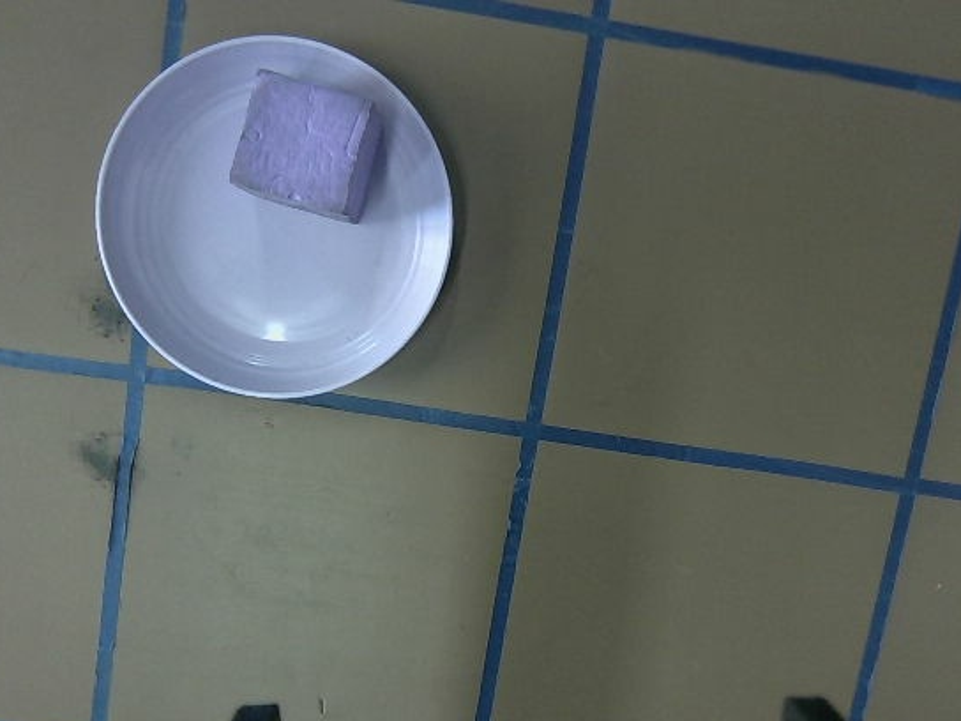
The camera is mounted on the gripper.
The purple block is how far from the camera? Report lengths in centimetres. Digits only.
Answer:
42.5
What would you say the width of the purple block is? Report lengths in centimetres. Digits only.
Answer:
6.8
